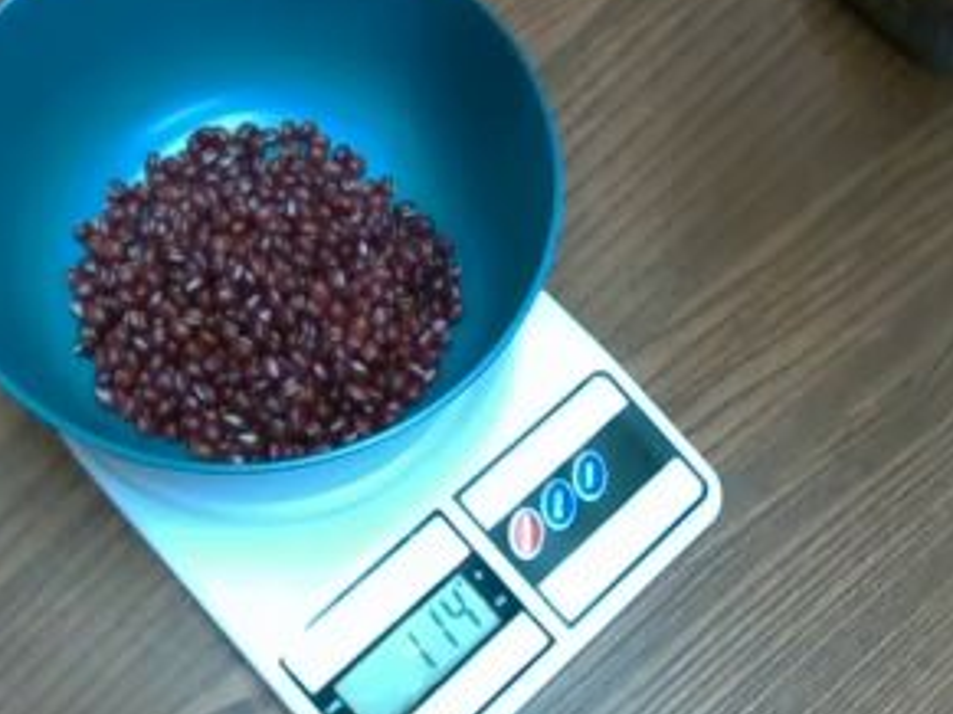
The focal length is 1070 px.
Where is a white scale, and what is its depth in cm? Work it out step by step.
Position in the image: (407, 571)
Opposite edges: (230, 636), (585, 331)
Size in the image = sqrt((585 - 230)**2 + (636 - 331)**2) = 468 px
True size ~ 15.1 cm
Depth = focal length * true size / size in the image = 1070 * 15.1 / 468 = 34.5 cm
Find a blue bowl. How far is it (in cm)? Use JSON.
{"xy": [234, 14], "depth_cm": 32.7}
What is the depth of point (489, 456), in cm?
34.1
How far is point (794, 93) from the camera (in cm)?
42.4
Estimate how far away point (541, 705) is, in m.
0.34
